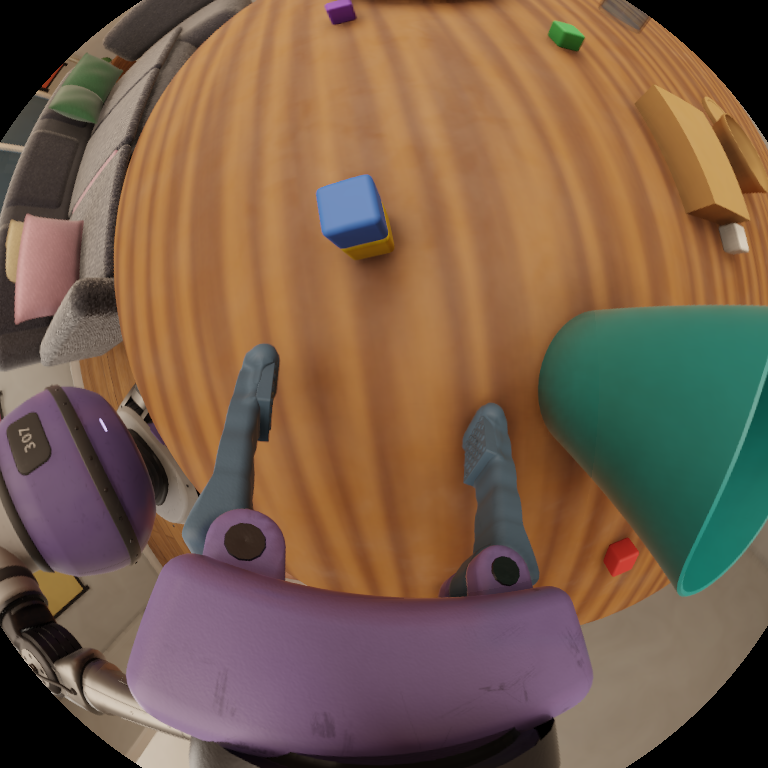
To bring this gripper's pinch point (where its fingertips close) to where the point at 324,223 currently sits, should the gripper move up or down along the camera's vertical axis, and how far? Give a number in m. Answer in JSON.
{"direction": "up", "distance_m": 0.068}

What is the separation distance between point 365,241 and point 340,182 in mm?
29

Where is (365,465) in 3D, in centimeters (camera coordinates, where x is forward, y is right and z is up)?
(16.3, -1.1, -5.0)

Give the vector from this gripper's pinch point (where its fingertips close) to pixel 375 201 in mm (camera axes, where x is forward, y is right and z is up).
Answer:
(-48, -1, 75)

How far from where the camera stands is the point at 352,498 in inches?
6.70

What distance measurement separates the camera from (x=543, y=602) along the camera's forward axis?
37 mm

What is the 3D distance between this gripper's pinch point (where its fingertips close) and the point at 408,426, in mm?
30

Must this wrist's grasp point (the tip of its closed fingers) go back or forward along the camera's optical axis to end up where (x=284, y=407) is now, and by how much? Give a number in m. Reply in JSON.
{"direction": "forward", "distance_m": 0.028}

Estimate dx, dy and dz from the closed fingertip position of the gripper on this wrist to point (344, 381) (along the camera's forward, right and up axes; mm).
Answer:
(18, -20, 8)

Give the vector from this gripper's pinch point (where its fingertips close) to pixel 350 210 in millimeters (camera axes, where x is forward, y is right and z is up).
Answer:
(-47, -10, 72)

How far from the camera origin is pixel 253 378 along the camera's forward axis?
9.9cm

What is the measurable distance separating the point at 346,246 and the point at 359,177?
32 millimetres

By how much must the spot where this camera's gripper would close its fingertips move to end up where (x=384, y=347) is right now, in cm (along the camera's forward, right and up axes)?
(1.0, 0.3, 2.6)

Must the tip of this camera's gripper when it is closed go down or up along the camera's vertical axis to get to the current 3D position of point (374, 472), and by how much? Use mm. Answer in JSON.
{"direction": "down", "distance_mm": 48}

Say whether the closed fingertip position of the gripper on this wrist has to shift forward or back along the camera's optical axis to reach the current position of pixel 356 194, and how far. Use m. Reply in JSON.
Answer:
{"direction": "back", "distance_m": 0.049}

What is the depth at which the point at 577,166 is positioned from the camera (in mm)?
101

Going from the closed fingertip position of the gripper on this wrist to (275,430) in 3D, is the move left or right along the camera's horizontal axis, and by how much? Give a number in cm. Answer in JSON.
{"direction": "left", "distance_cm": 6.9}

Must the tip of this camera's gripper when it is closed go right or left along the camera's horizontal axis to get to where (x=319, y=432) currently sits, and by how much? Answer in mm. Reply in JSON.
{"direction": "left", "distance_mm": 37}

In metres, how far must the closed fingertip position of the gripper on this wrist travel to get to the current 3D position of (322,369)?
0.041

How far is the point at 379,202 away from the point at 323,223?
24 millimetres
